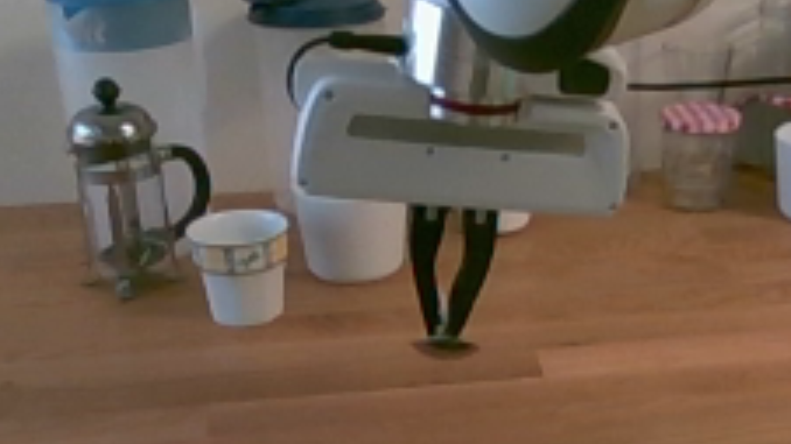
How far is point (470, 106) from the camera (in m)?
0.802
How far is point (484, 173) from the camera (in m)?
0.834
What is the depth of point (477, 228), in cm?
85.8
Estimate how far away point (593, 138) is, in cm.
83.3
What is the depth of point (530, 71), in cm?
67.6
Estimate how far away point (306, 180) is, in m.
0.818
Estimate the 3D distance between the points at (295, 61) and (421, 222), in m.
0.121
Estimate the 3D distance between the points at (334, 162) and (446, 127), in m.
0.068
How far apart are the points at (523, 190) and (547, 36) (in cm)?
20.2
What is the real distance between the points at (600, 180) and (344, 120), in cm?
15.7
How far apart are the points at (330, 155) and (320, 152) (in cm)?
0.6
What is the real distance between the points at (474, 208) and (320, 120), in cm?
10.8
